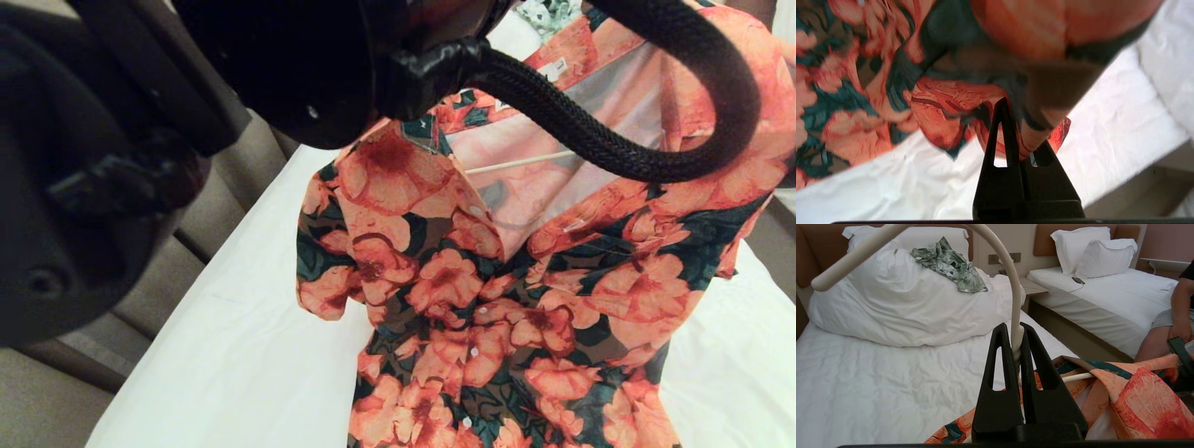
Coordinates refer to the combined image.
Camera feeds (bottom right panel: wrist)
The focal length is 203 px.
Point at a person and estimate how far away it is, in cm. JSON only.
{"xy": [1175, 317], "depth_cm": 109.5}
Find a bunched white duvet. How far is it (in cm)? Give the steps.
Position in the image: (905, 308)
Edge pixels: (902, 347), (920, 264)
Size in pixels = sqrt((920 - 902)**2 + (347 - 264)**2) = 85 px
Physical size ~ 38.2 cm
Depth = focal length * physical size / size in pixels = 203 * 38.2 / 85 = 91.2 cm
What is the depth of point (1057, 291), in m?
1.730
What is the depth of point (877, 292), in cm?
86.9
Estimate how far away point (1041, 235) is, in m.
1.933
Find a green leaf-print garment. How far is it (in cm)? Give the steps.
Position in the image: (951, 265)
Edge pixels: (927, 246), (975, 293)
Size in pixels = sqrt((975 - 927)**2 + (293 - 246)**2) = 67 px
Physical size ~ 32.8 cm
Depth = focal length * physical size / size in pixels = 203 * 32.8 / 67 = 99.4 cm
